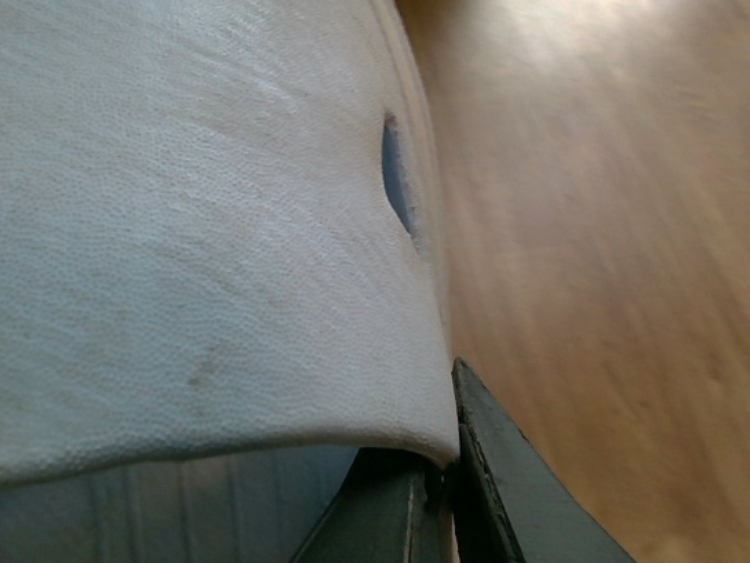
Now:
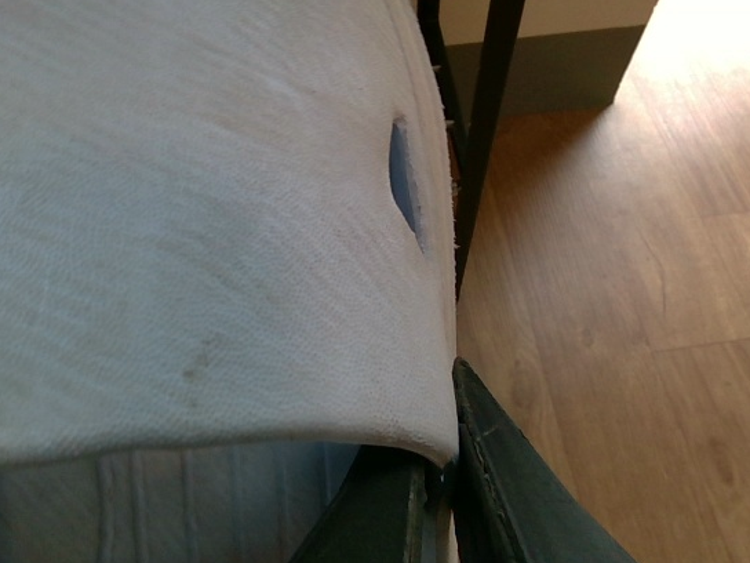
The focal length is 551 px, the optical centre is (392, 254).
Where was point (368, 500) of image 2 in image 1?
on the gripper
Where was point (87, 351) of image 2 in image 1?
moved
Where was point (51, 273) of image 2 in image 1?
moved
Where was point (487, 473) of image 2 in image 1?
on the gripper
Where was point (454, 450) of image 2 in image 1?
on the gripper
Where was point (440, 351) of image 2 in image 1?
on the gripper
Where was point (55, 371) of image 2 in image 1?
moved
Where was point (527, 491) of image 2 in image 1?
on the gripper
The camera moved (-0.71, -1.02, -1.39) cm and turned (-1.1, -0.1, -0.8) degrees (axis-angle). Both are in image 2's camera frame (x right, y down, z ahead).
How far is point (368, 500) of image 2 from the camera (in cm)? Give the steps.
Match in image 1: it moves with the camera, so can't triangulate
Estimated depth ≈ 6.3 cm
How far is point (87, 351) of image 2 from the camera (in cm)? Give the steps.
Match in image 1: it moved, so can't triangulate
Estimated depth ≈ 5.5 cm
